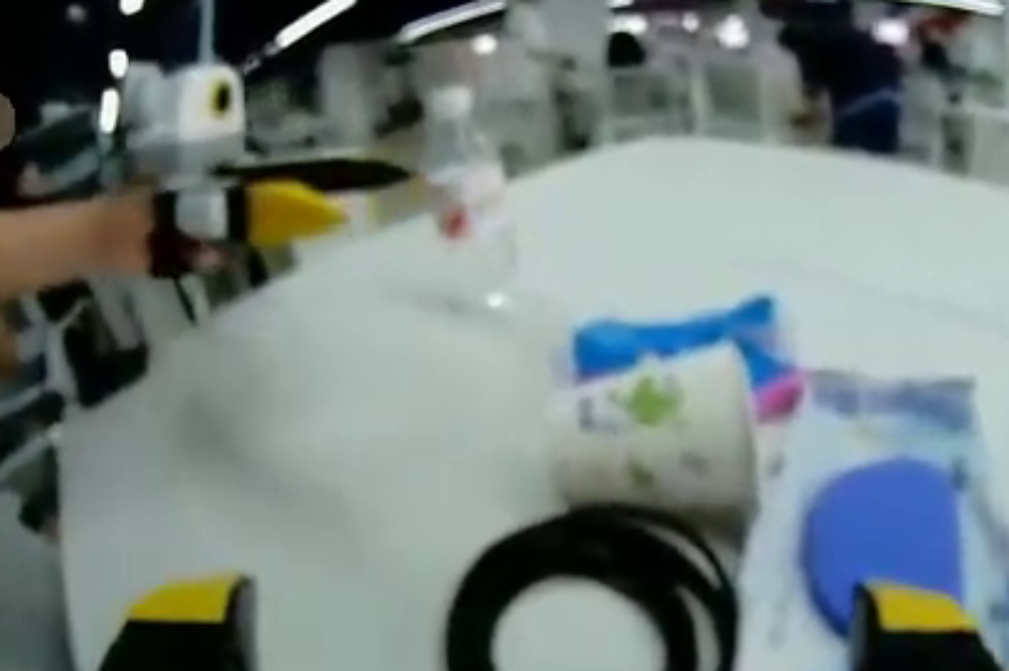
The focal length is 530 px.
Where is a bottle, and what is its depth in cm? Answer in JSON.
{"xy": [462, 164], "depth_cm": 36.9}
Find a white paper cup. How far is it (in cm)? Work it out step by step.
Position in the image: (659, 435)
Opposite edges: (548, 428), (753, 428)
Span in pixels = 753 - 548 = 205 px
Physical span ~ 8.1 cm
Distance from the camera = focal length * physical span / span in pixels = 530 * 8.1 / 205 = 20.9 cm
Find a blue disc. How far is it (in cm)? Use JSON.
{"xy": [879, 521], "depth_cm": 17.9}
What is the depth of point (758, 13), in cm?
251.1
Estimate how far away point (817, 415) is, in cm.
24.6
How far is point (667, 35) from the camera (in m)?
2.94
